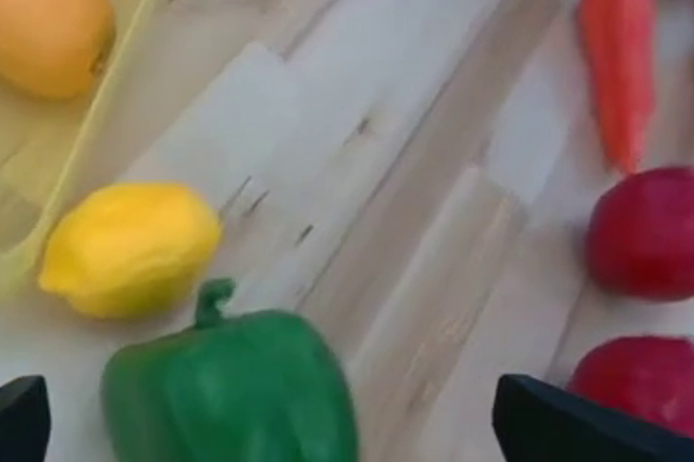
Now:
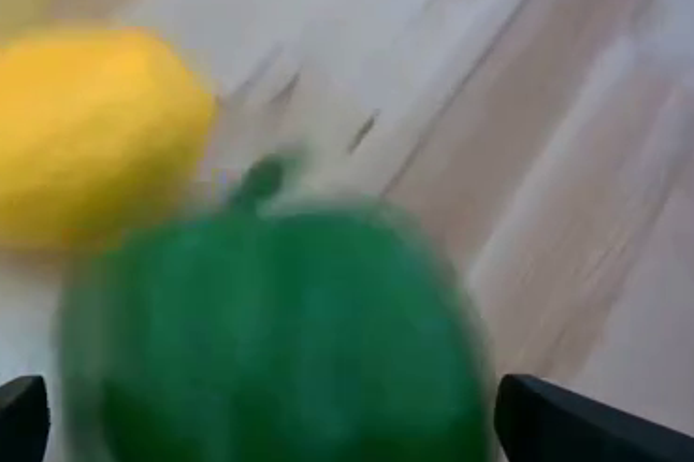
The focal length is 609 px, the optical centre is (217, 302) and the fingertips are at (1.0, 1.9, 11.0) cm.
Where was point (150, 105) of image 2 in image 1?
[188, 237]
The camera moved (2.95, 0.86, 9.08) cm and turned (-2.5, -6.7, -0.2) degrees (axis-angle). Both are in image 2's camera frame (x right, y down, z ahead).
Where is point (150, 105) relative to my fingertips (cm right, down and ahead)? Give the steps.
Same point in image 1: (188, 237)
Lens distortion: small
With the camera's turn undone = (188, 237) rotated by (2.5, 6.7, 0.2) degrees = (260, 210)
Shift in x = 260 - 150 = 110 px
Pixels from centre = 260 - 217 = 43 px
Depth = (focal length · move right - pixels from centre · move ahead) / shift = (609 · 2.95 - 43 · 9.08) / 110 = (1796.55 - 390.44) / 110 = 1406.11 / 110 = 12.8 cm
Right of the camera = (x - centre x) · depth / focal length = (150 - 217) · 12.8 / 609 = -1.4 cm
Down from the camera = (y - centre y) · depth / focal length = (105 - 302) · 12.8 / 609 = -4.1 cm
From the fingertips = (right, down, depth) - fingertips = (-1.4, -4.1, 12.8) - (1.0, 1.9, 11.0) = (-2.4, -6.0, 1.8) cm
Between the fingers? no
